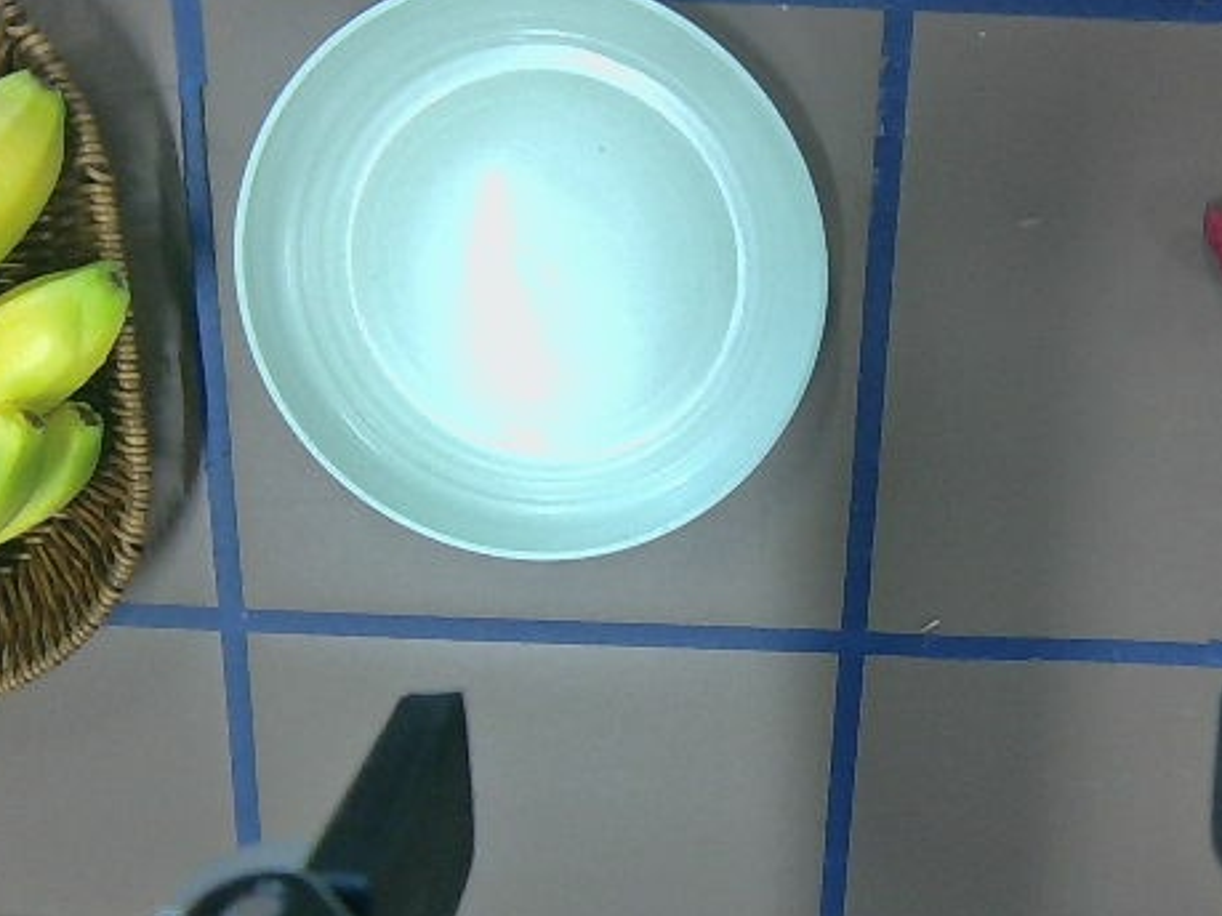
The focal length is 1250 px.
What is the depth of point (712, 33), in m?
0.417
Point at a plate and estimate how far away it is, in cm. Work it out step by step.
Pixel: (531, 270)
Edges: (235, 263), (826, 263)
Span in the image = 826 − 235 = 591 px
Actual span ≈ 19.7 cm
Distance = focal length × actual span / span in the image = 1250 × 19.7 / 591 = 41.7 cm
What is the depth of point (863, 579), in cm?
47.1
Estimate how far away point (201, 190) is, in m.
0.432
